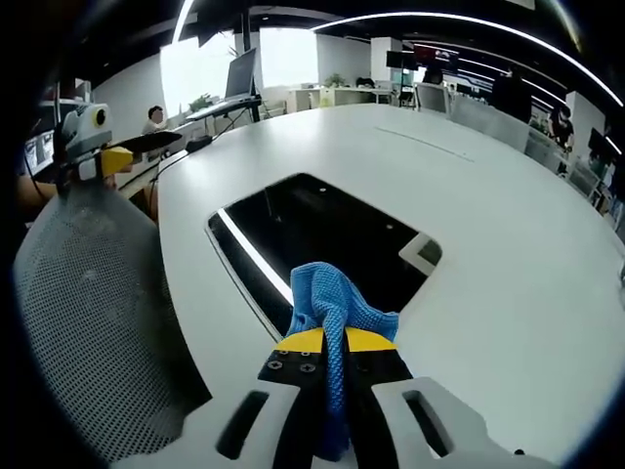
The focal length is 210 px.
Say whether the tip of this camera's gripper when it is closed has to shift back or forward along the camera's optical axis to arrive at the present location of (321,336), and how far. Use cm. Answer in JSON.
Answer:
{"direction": "back", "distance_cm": 3.2}

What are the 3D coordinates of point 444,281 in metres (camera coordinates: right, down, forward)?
(0.101, 0.037, 0.152)

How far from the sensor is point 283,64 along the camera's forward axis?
3.464 metres

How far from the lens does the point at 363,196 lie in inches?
9.78

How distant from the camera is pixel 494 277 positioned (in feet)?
0.485

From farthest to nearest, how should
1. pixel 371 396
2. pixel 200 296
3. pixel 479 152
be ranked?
pixel 479 152 > pixel 200 296 > pixel 371 396

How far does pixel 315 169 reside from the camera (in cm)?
31.2

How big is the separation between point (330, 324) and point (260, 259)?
0.326ft

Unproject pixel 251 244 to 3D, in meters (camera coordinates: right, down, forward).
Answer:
(-0.072, 0.007, 0.191)

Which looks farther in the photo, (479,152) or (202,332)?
(479,152)

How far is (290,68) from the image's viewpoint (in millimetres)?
3605

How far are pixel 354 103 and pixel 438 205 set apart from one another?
4.296 m

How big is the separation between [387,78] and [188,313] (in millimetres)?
6669

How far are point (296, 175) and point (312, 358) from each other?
0.262 m

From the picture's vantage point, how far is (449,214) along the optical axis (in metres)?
0.219

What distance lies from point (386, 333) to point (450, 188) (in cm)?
25.6

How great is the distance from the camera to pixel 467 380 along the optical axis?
0.090 metres

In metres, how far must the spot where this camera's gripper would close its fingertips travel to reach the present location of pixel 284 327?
0.040

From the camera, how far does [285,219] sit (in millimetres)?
217

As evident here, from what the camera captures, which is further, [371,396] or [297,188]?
[297,188]

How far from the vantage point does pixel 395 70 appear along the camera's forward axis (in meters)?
4.169

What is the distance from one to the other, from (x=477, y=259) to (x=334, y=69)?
596.8 centimetres

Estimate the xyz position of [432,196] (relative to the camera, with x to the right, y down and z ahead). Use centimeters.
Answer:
(14.3, -5.5, 24.9)

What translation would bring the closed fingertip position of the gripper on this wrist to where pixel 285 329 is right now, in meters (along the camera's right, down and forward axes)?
(-0.039, 0.007, 0.002)

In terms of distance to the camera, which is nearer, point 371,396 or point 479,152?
point 371,396

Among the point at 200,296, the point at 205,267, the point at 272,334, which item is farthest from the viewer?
the point at 205,267

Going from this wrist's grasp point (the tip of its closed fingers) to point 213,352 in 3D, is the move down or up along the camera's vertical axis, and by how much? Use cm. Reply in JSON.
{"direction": "down", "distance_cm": 2.8}
